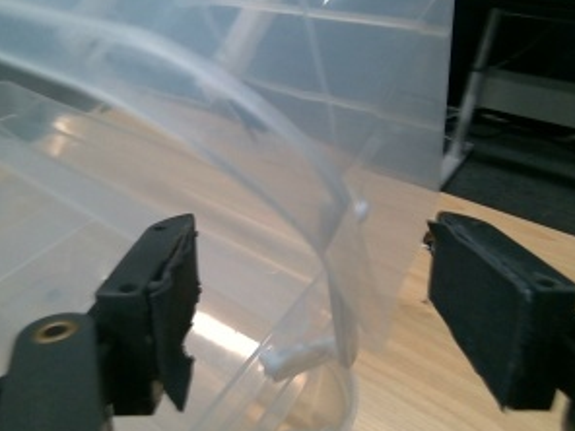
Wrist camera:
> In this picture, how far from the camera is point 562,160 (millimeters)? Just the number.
1751
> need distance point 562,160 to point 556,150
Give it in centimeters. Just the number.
7.1
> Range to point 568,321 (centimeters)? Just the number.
7.1
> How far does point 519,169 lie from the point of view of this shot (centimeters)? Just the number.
170.0
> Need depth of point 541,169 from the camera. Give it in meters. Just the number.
1.698
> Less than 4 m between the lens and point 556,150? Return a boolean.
True
